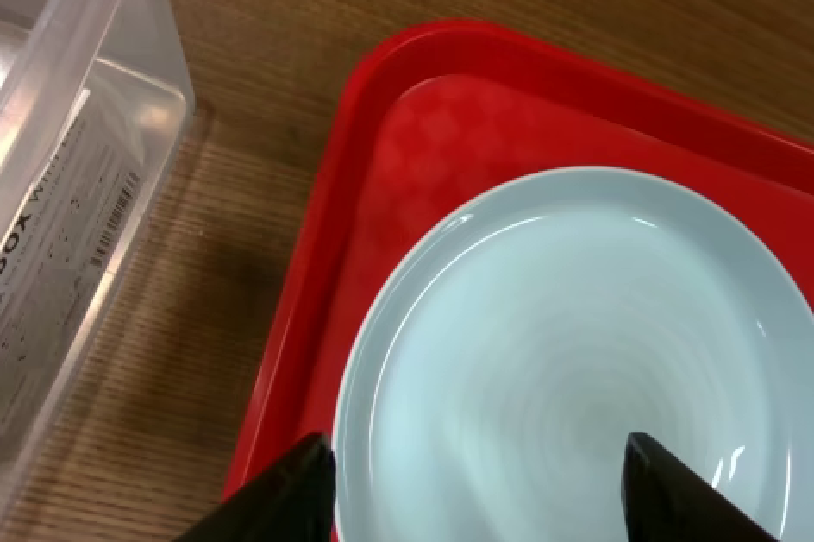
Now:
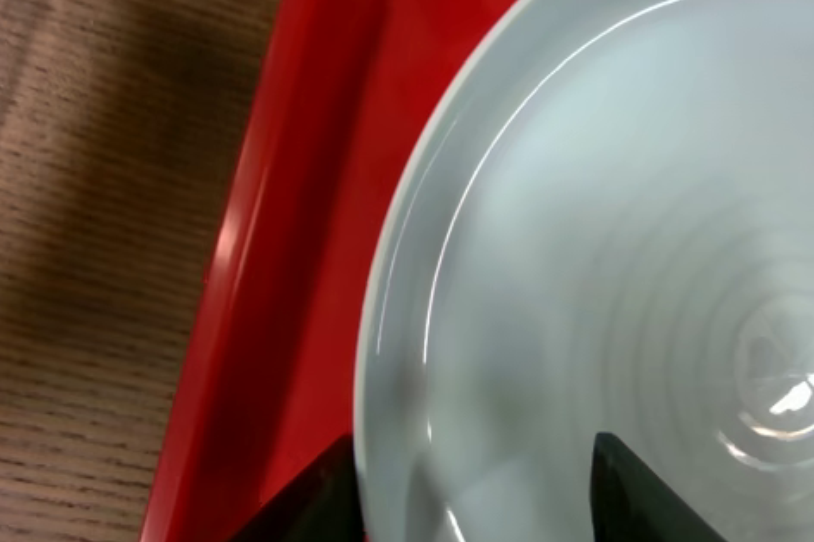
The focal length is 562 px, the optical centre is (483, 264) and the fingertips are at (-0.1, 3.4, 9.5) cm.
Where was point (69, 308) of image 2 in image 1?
[164, 412]
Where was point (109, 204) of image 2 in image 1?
[192, 351]
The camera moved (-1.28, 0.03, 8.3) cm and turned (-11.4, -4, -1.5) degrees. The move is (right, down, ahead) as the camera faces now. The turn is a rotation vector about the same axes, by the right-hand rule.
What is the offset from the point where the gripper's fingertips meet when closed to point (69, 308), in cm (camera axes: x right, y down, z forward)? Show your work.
In image 1: (164, 412)
Lens distortion: small
Corrected for the turn = (164, 412) rotated by (11.4, 4, 1.5) degrees = (220, 287)
Disparity in x = 220 − 69 = 151 px
Pixels from centre = 220 − 483 = -263 px
Depth = (focal length × move right − pixels from centre × move ahead) / disparity = (562 × (-1.28) − (-263) × 8.3) / 151 = (-719.36 − (-2182.9)) / 151 = 1463.54 / 151 = 9.7 cm
Right of the camera = (x − centre x) × depth / focal length = (69 − 483) × 9.7 / 562 = -7.1 cm
Down from the camera = (y − centre y) × depth / focal length = (308 − 264) × 9.7 / 562 = 0.8 cm
Offset = (right, down, depth) − fingertips = (-7.1, 0.8, 9.7) − (-0.1, 3.4, 9.5) = (-7.0, -2.6, 0.2) cm
Between the fingers? no
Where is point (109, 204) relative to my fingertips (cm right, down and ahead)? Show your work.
In image 1: (192, 351)
Lens distortion: small
Corrected for the turn = (192, 351) rotated by (11.4, 4, 1.5) degrees = (242, 231)
Disparity in x = 242 − 109 = 133 px
Pixels from centre = 242 − 483 = -241 px
Depth = (focal length × move right − pixels from centre × move ahead) / disparity = (562 × (-1.28) − (-241) × 8.3) / 133 = (-719.36 − (-2000.3)) / 133 = 1280.94 / 133 = 9.6 cm
Right of the camera = (x − centre x) × depth / focal length = (109 − 483) × 9.6 / 562 = -6.4 cm
Down from the camera = (y − centre y) × depth / focal length = (204 − 264) × 9.6 / 562 = -1.0 cm
Offset = (right, down, depth) − fingertips = (-6.4, -1.0, 9.6) − (-0.1, 3.4, 9.5) = (-6.3, -4.4, 0.1) cm
Between the fingers? no
